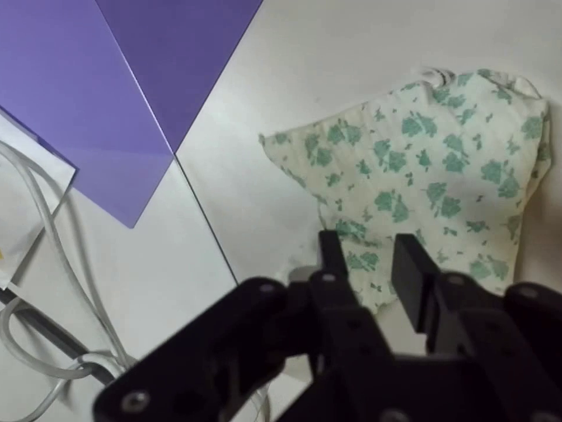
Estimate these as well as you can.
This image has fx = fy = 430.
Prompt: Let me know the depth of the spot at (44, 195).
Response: about 41.1cm

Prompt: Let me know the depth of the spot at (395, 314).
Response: about 35.8cm

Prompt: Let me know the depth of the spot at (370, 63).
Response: about 32.3cm

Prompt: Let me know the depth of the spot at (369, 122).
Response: about 33.0cm

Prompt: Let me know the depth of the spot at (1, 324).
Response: about 44.5cm

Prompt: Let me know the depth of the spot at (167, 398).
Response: about 8.2cm

